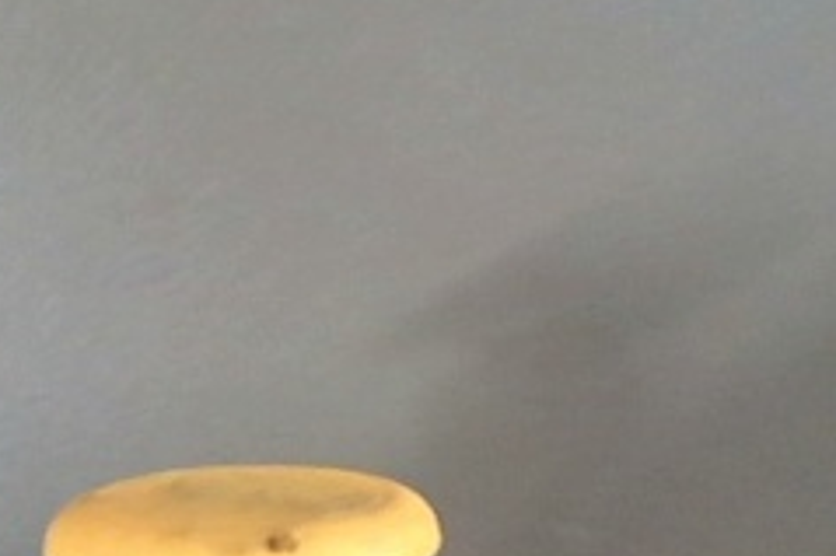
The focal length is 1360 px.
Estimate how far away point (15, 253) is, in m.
0.203
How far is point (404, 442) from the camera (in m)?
0.207
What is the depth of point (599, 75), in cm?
19.4
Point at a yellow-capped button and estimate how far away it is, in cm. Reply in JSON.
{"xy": [211, 550], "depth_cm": 12.7}
